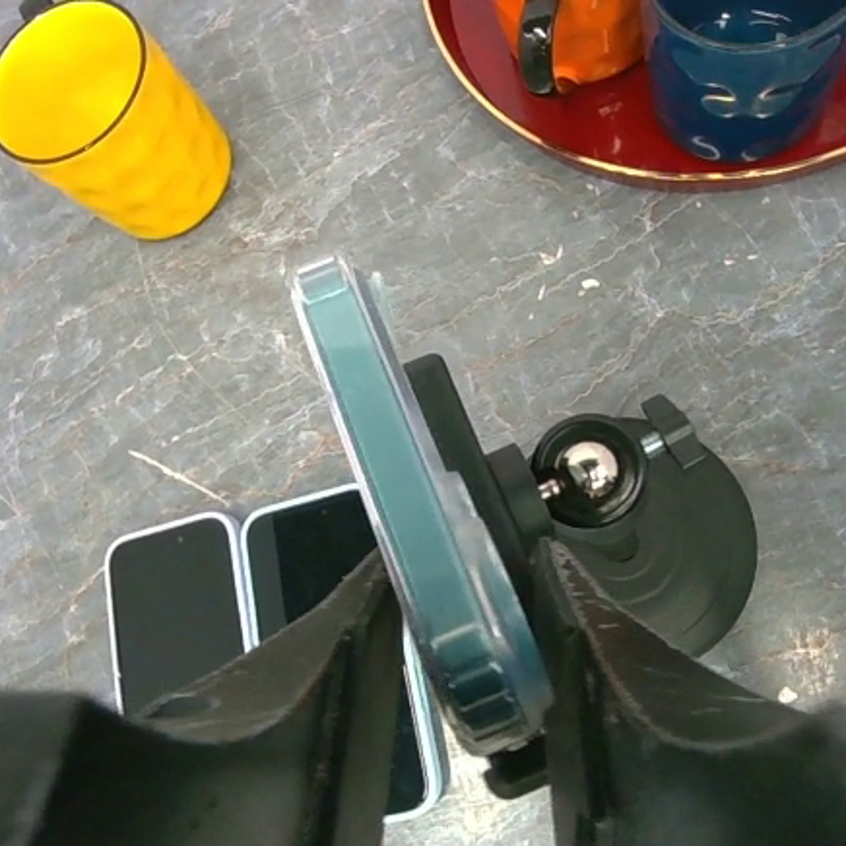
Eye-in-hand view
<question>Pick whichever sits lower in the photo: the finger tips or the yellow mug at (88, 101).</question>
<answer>the finger tips</answer>
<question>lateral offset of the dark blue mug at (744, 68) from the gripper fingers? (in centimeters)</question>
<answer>10.3cm right</answer>
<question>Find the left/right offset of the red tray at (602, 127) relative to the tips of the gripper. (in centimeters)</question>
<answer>6.4cm right</answer>
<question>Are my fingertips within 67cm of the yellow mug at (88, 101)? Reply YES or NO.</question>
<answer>YES</answer>
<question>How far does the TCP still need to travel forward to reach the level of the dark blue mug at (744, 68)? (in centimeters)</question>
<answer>~21.7cm</answer>
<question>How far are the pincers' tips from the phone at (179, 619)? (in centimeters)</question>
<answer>~26.6cm</answer>
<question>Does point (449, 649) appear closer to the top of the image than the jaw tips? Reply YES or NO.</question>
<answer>NO</answer>
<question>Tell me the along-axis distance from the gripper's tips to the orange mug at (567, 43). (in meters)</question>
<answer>~0.287m</answer>
